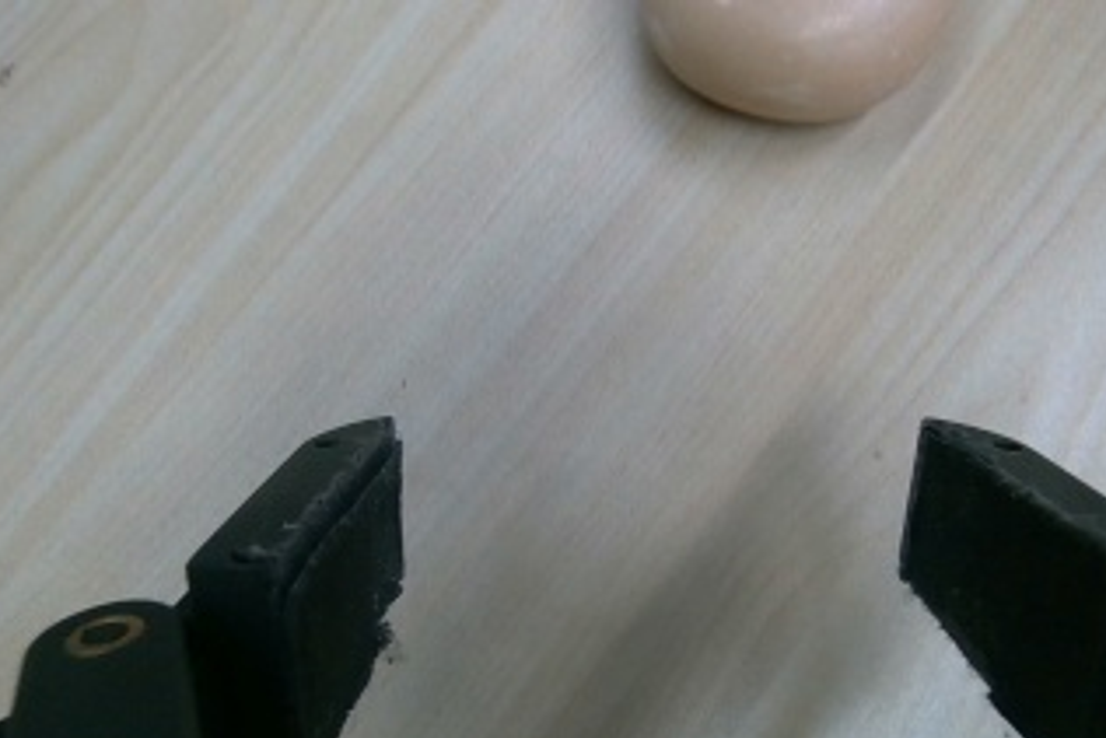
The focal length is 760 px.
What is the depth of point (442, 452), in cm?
13.6
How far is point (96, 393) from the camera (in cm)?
14.2
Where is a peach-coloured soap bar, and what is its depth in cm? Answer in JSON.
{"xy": [785, 61], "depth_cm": 12.2}
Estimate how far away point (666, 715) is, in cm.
12.7
